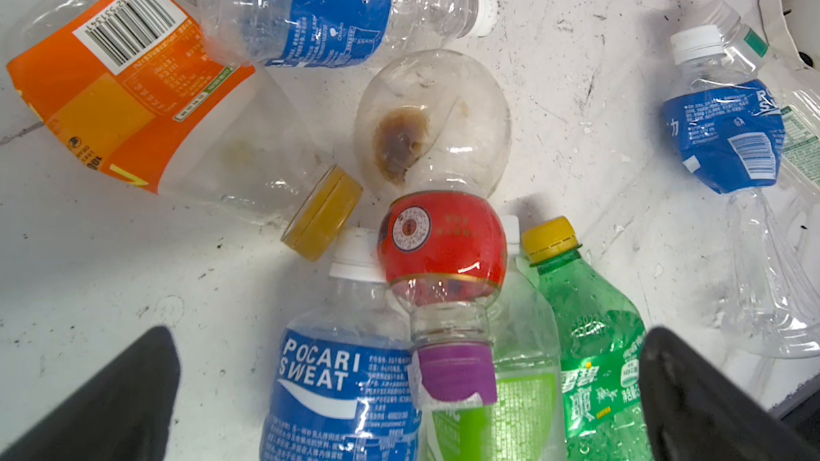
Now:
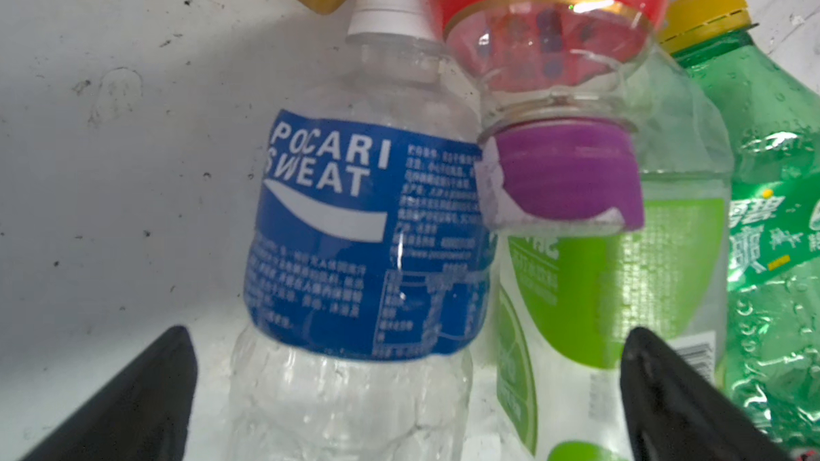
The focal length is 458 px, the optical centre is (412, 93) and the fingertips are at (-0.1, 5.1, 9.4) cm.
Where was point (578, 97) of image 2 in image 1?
[459, 327]
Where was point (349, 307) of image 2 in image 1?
out of view
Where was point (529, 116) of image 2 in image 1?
[435, 340]
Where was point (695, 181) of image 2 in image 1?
[536, 363]
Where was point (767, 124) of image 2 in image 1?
[586, 316]
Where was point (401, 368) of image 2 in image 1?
out of view
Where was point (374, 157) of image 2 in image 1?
[350, 365]
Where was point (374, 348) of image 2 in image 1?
out of view
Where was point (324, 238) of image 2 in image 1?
[320, 418]
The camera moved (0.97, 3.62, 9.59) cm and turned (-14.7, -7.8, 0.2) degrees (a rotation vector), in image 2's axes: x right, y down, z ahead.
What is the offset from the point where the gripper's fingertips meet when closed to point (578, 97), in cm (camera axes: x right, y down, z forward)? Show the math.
In image 1: (459, 327)
Lens distortion: small, but non-square pixels can throw off triangulation
Depth ≈ 9.1 cm
Right of the camera = (x - centre x) · depth / focal length = (578 - 412) · 9.1 / 458 = 3.3 cm
Down from the camera = (y - centre y) · depth / focal length = (97 - 93) · 9.1 / 458 = 0.1 cm
From the fingertips = (right, down, depth) - fingertips = (3.3, 0.1, 9.1) - (-0.1, 5.1, 9.4) = (3.4, -5.0, -0.3) cm
Between the fingers? no
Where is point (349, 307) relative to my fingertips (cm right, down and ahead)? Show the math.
In image 1: out of view, so can't triangulate
Depth ≈ 9.7 cm
Right of the camera ≈ -1.3 cm
Down from the camera ≈ 4.2 cm
From the fingertips = (right, down, depth) - fingertips = (-1.3, 4.2, 9.7) - (-0.1, 5.1, 9.4) = (-1.2, -0.9, 0.3) cm
Between the fingers? maybe
